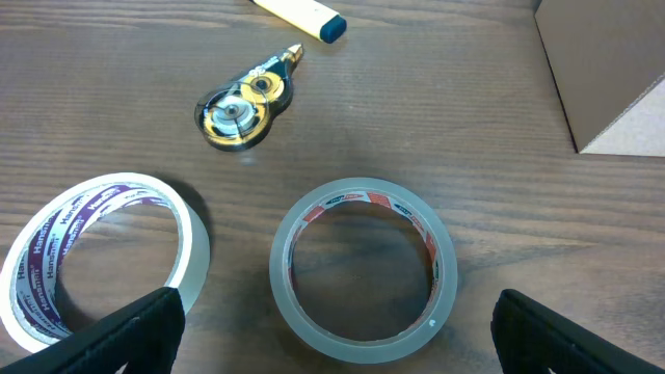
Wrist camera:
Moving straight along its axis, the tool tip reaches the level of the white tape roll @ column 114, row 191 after ninety-six millimetres.
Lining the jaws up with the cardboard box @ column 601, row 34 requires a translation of one hundred fifty millimetres to the right and sixty-seven millimetres up.
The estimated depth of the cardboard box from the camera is one hundred eighty-seven millimetres.
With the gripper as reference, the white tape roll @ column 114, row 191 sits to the left.
